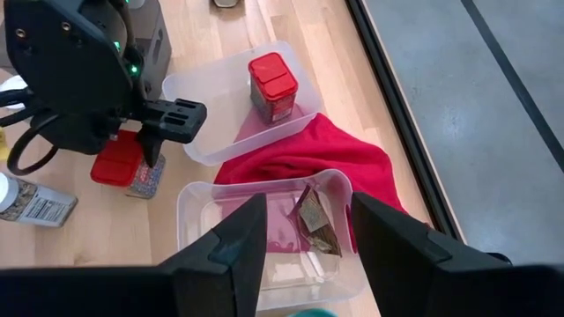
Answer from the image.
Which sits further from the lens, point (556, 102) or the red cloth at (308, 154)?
point (556, 102)
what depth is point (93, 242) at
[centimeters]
37.0
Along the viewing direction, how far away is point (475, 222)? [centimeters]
127.7
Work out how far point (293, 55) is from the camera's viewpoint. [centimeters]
48.5
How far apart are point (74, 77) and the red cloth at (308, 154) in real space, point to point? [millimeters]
257
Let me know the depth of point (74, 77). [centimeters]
19.2
